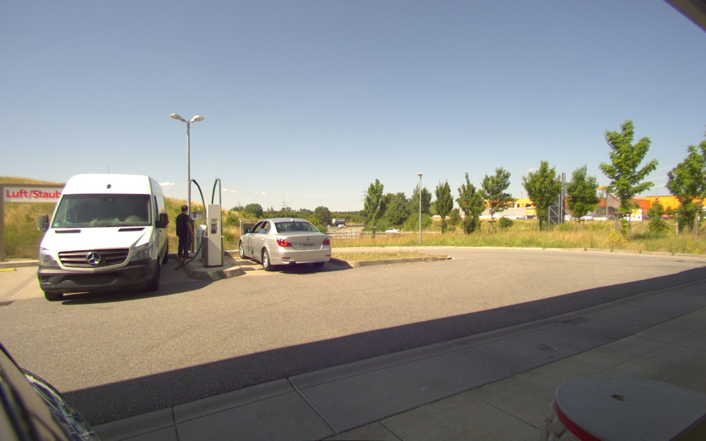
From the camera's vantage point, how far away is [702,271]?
9.61 meters

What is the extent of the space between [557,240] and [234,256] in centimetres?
1618

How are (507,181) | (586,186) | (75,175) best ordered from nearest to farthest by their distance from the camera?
(75,175)
(586,186)
(507,181)

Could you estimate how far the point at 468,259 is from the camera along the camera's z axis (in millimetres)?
13353

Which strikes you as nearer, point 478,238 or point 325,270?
point 325,270

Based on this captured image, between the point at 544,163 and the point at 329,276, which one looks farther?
the point at 544,163

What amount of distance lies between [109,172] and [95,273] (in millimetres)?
2936

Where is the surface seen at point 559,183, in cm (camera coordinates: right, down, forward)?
(1501, -247, 2605)

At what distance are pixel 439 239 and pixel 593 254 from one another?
12722mm

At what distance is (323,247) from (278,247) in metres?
1.28

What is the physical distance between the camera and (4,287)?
8.16 m

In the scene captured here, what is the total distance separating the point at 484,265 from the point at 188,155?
11.6 m

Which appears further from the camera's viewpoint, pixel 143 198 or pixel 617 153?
pixel 617 153

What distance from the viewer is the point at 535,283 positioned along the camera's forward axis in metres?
7.86

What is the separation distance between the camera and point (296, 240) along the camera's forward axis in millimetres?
9843

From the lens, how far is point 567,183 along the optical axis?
98.4ft

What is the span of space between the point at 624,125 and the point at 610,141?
0.99 metres

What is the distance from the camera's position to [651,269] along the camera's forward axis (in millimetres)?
9976

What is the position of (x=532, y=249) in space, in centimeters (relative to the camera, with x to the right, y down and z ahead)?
(930, 148, 1845)

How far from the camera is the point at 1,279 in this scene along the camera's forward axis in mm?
9004

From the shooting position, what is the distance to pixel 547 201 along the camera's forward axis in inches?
1055

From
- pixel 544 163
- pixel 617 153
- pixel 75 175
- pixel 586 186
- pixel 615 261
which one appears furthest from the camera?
pixel 586 186

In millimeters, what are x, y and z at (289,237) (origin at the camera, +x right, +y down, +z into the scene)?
(-1534, 462, 9744)
